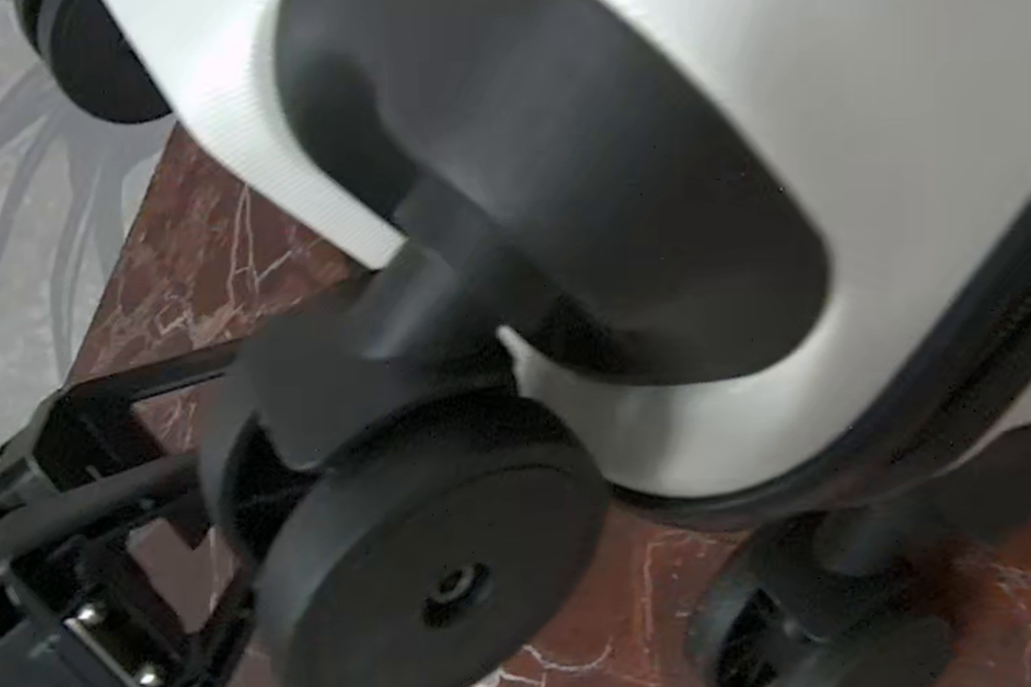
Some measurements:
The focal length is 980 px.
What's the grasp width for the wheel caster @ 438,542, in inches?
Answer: 2.1
